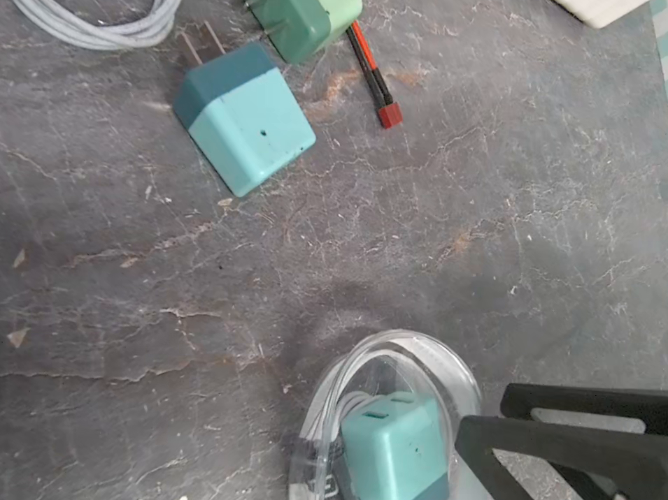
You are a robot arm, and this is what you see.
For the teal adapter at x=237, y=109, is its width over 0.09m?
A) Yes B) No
B
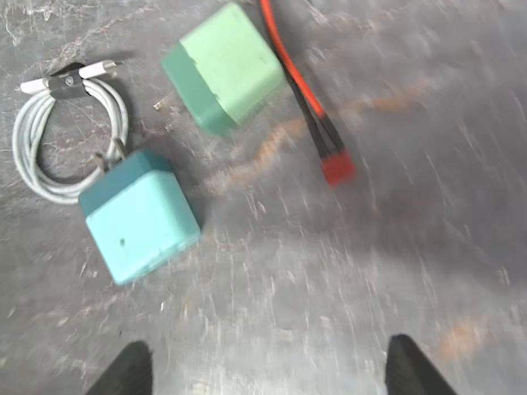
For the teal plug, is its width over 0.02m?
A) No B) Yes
B
